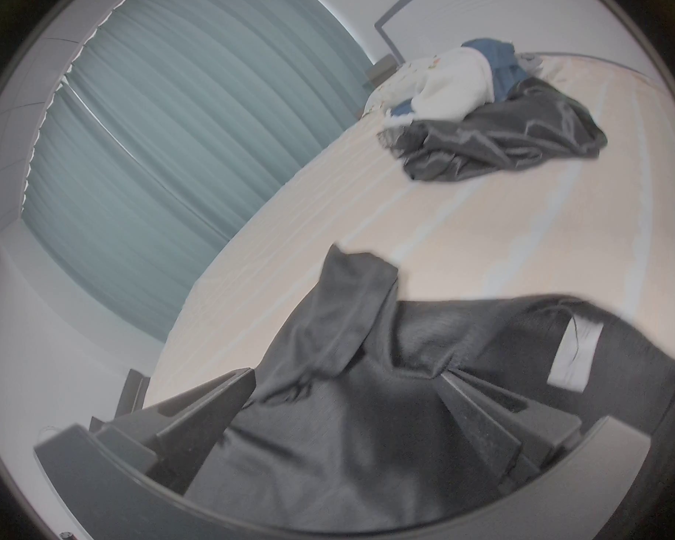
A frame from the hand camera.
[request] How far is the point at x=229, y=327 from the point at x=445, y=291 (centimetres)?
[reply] 34.7
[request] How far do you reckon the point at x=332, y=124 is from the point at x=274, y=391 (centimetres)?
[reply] 155.1
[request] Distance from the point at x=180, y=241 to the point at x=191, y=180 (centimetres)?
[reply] 50.6
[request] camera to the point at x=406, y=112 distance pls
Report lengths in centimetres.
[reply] 21.9
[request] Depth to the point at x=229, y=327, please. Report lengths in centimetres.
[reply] 31.5
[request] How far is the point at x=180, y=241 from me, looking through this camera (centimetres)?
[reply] 127.4
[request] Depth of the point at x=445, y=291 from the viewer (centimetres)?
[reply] 11.6
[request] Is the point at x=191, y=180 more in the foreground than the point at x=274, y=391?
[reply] no
